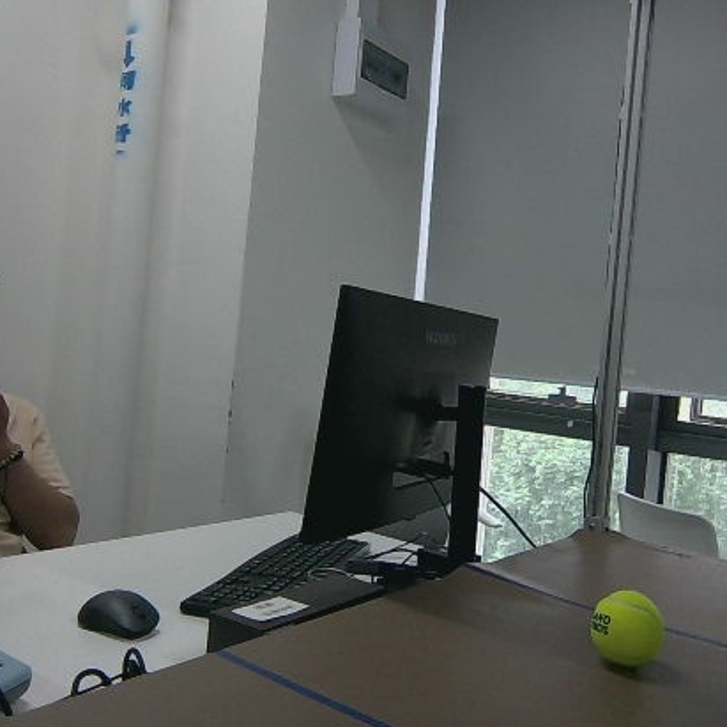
Q: If the gripper always grabs whichever remaining object is closest to the camera, would it grab the monitor earlier than the springy tennis ball?
A: no
Q: Knock the springy tennis ball into the monitor: which way does the monitor go on camera, left or right?
A: left
Q: Does the monitor fall short of being as far from the camera as the springy tennis ball?
A: no
Q: A tight bounding box around the monitor must grow to also include the springy tennis ball. Which side edge has to be pushed outward, the left or right one?
A: right
